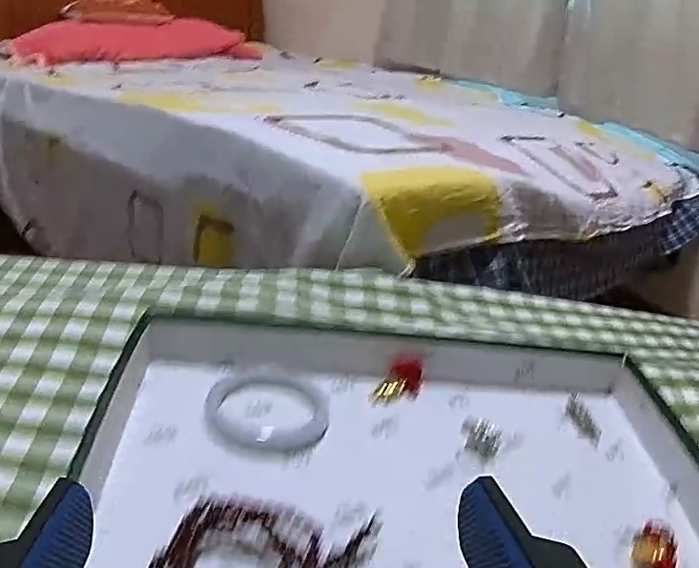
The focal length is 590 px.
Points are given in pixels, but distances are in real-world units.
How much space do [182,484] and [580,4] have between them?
1.893m

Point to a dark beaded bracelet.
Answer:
(237, 561)

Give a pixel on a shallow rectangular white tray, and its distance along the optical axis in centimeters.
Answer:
(691, 456), 29.5 centimeters

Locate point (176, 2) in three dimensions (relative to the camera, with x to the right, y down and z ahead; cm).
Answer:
(-74.3, -130.3, 238.4)

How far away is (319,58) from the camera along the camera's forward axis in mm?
2476

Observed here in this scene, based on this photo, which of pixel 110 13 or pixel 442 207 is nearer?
pixel 442 207

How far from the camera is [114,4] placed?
1902 mm

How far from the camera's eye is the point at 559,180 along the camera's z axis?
954 millimetres

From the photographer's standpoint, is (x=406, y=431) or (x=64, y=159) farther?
(x=64, y=159)

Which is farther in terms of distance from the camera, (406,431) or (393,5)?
(393,5)

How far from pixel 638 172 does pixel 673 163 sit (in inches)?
14.05

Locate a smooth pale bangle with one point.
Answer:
[266,412]

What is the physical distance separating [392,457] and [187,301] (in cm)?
20.4

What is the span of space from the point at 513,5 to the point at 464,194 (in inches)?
56.52

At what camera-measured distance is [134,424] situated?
296 mm

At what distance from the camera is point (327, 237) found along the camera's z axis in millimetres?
580

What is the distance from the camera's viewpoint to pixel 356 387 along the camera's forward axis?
0.358 m

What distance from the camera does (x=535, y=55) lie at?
1736 mm

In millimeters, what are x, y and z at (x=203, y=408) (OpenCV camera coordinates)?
(-82, 70, 319)

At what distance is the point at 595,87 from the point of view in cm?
165.5
